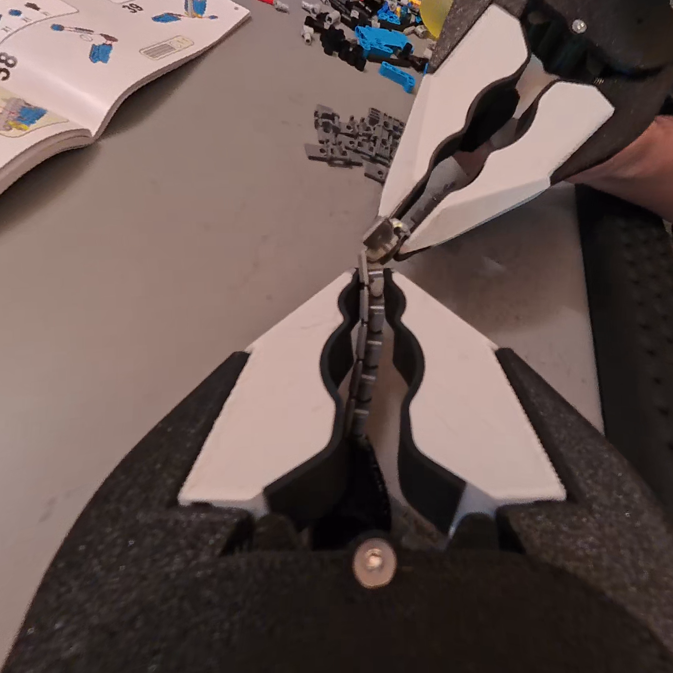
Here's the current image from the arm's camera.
[request] What's the distance to the surface at (540, 327) from the camera position? A rough figure will do.
[reply] 245 millimeters.
[request] How far from the camera would you say the black perforated mat at pixel (670, 398) is? A rough figure will do.
[reply] 223 millimeters.
[request] From the viewpoint of this shot, is the surface at (316, 499) under 100 millimeters away?
[reply] Yes.
[request] Find the depth of the single grey track link at pixel (381, 237). A rough figure will do.
[reply] 135 millimeters.
[request] What's the camera depth reading for the surface at (366, 167)? A rough figure will do.
[reply] 255 millimeters.
